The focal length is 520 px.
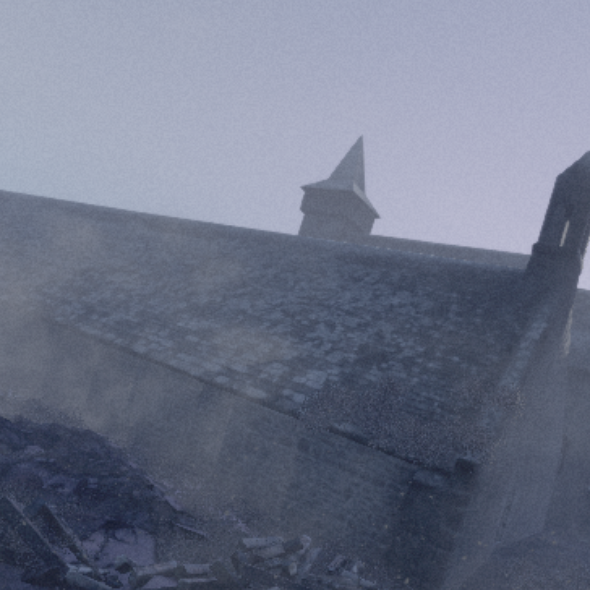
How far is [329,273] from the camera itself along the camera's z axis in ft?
63.9

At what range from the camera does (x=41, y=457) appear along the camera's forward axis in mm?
11450

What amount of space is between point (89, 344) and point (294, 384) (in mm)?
8570

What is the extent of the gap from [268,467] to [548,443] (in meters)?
11.2

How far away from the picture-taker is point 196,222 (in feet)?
88.0

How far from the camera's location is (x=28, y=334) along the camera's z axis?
21038 mm

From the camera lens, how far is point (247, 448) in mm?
13746

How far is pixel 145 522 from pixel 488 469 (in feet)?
24.0

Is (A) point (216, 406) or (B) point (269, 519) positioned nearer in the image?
(B) point (269, 519)

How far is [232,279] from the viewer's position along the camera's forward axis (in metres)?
20.4

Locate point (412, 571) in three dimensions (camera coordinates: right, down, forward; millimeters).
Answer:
(2462, 5797, 10049)

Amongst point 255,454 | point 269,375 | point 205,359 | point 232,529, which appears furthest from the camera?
point 205,359

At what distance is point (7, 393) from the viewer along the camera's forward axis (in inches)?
688

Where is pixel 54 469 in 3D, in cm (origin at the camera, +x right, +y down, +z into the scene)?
(-515, 380, 1118)

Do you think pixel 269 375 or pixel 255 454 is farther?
pixel 269 375

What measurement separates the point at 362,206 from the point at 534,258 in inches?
848

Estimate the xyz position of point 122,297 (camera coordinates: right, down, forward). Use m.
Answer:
(-6.56, 0.23, 20.66)

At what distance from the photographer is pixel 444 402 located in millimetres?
12247

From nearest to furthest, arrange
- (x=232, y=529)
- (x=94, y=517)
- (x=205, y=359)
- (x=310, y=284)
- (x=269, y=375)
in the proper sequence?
(x=94, y=517) → (x=232, y=529) → (x=269, y=375) → (x=205, y=359) → (x=310, y=284)

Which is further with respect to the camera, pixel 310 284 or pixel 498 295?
pixel 310 284

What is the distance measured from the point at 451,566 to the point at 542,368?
694 centimetres

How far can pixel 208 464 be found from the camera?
14365 millimetres

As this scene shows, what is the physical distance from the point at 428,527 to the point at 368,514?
5.37ft
